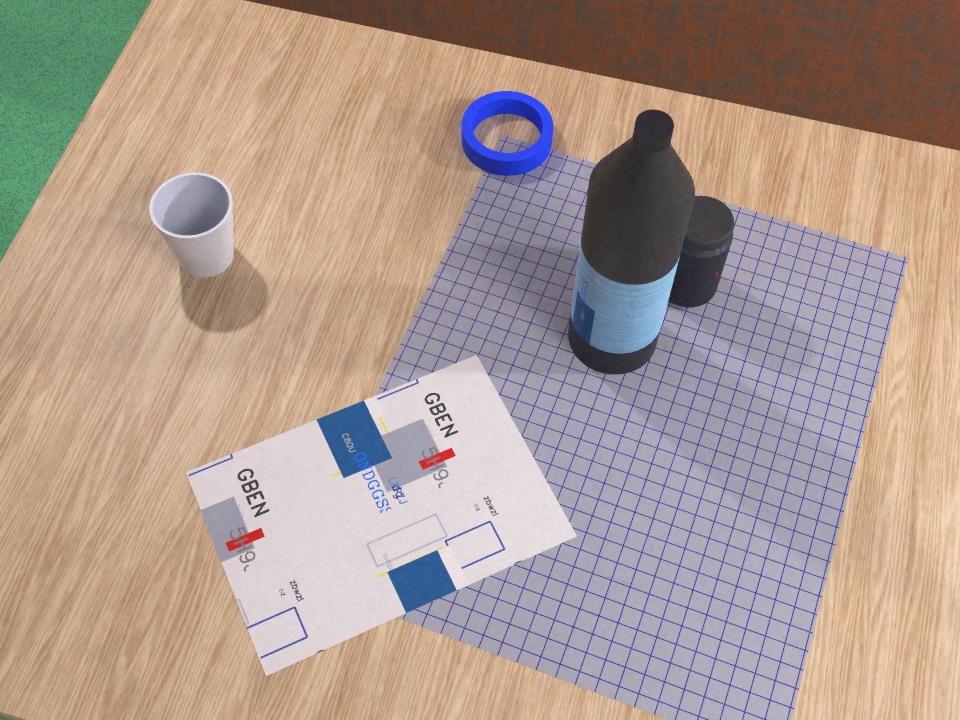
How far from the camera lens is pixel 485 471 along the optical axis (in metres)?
1.149

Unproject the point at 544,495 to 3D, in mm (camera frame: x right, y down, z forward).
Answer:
(59, 124, 1137)

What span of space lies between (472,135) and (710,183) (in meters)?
0.259

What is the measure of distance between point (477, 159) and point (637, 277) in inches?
12.92

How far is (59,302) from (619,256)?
0.572 meters

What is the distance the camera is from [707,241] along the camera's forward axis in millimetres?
1149

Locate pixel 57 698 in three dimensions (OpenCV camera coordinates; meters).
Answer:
(-0.353, 0.283, 1.038)

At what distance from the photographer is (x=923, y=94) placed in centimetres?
156.7

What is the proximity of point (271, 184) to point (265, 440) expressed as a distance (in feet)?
1.000

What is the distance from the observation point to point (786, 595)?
1092 mm

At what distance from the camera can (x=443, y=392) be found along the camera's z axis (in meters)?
1.191

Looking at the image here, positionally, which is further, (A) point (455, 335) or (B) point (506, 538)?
(A) point (455, 335)

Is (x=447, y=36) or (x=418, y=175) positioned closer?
(x=418, y=175)

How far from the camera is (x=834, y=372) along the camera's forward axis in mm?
1208

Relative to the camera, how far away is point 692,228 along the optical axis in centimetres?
115.6

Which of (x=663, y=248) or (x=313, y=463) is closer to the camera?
(x=663, y=248)

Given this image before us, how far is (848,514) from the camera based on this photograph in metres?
1.132
